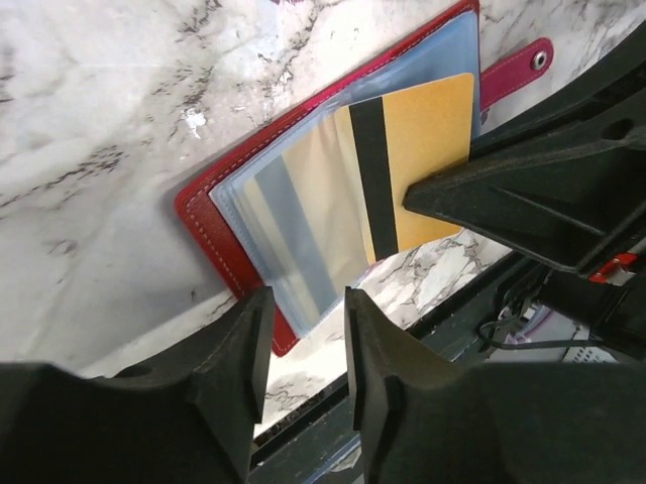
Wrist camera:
depth margin point column 9, row 120 over point column 178, row 392: 0.035 metres
est. distance point column 374, row 133 to point column 199, row 52: 0.071 metres
measured depth of point column 432, row 199: 0.172 metres
point column 374, row 133 distance to camera: 0.156 metres
camera range to point column 199, row 52: 0.112 metres
distance camera to point column 136, row 249: 0.126 metres
camera-to-point column 300, row 125 distance: 0.142 metres
